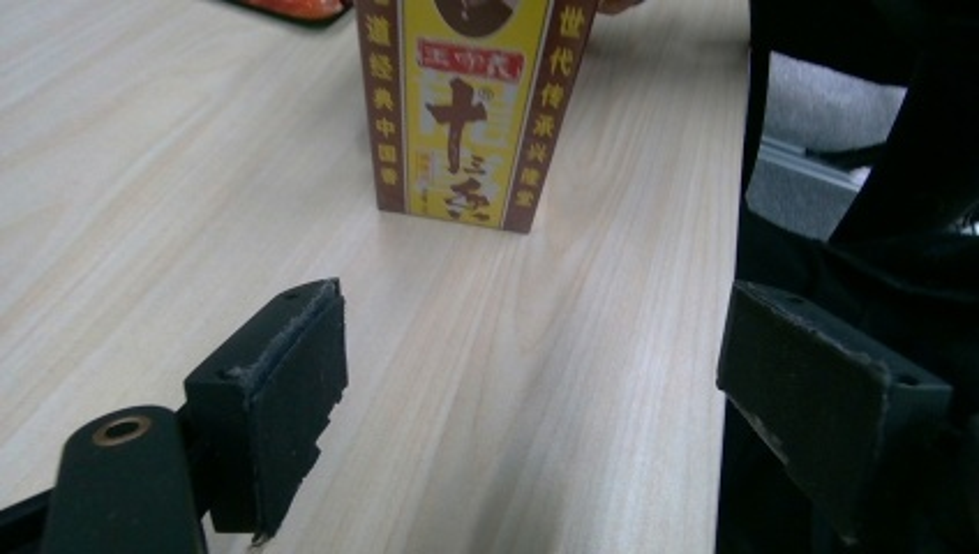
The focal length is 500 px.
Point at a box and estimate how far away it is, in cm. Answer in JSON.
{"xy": [469, 61], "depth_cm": 13.6}
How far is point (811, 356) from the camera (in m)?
0.07
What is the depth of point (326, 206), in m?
0.19
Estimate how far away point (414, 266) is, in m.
0.18
